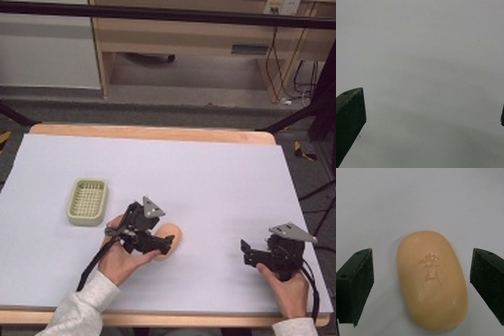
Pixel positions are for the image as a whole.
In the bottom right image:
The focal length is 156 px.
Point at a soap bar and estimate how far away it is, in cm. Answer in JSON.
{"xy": [432, 280], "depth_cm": 13.3}
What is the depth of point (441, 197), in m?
0.201
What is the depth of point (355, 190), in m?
0.206
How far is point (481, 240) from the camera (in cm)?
17.5
